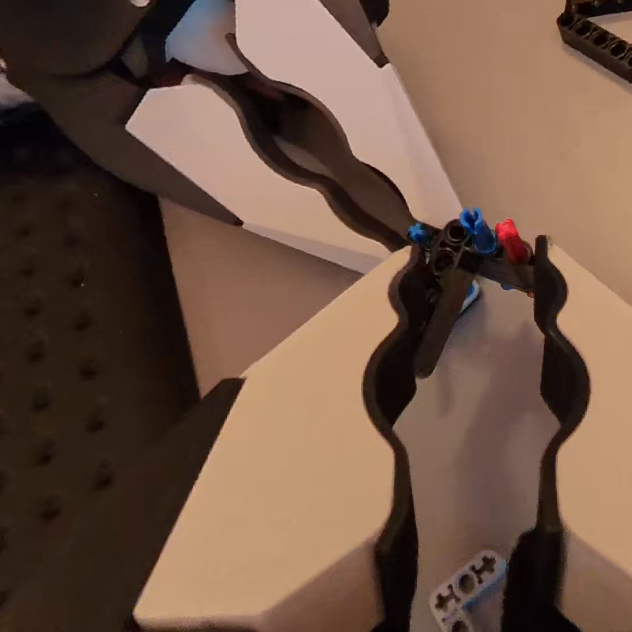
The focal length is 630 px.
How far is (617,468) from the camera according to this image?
0.237 ft

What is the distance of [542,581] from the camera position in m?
0.155

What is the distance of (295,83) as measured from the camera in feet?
0.592

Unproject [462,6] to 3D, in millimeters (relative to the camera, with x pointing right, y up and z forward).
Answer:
(58, 121, 241)

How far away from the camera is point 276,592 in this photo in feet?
0.223

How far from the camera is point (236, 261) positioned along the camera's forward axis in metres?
0.262

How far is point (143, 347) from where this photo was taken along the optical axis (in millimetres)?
253

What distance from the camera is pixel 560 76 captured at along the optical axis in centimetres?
20.4

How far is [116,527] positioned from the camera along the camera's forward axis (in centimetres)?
7.9

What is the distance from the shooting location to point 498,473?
17.2 cm
